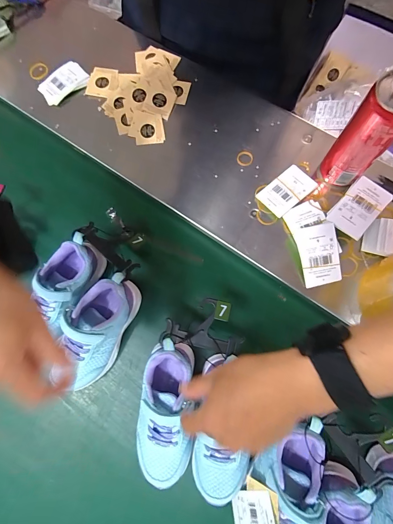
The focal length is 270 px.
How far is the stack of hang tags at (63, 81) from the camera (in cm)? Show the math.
Edges: (44, 98), (83, 70)
True size parallel to the image plane ≈ 8.2 cm
Size in pixels = √((83 - 44)² + (98 - 70)²) = 48 px
Depth = focal length · true size / size in pixels = 270 · 8.2 / 48 = 46.1 cm
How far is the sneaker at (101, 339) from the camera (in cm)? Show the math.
Edges: (124, 273), (70, 390)
True size parallel to the image plane ≈ 17.3 cm
Size in pixels = √((124 - 70)² + (390 - 273)²) = 129 px
Depth = focal length · true size / size in pixels = 270 · 17.3 / 129 = 36.2 cm
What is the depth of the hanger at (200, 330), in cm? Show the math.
Edges: (166, 320), (243, 340)
True size parallel to the image plane ≈ 10.0 cm
Size in pixels = √((243 - 166)² + (340 - 320)²) = 80 px
Depth = focal length · true size / size in pixels = 270 · 10.0 / 80 = 33.8 cm
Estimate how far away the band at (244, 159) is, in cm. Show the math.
Edges: (236, 158), (253, 158)
True size parallel to the image plane ≈ 2.7 cm
Size in pixels = 253 - 236 = 17 px
Depth = focal length · true size / size in pixels = 270 · 2.7 / 17 = 42.9 cm
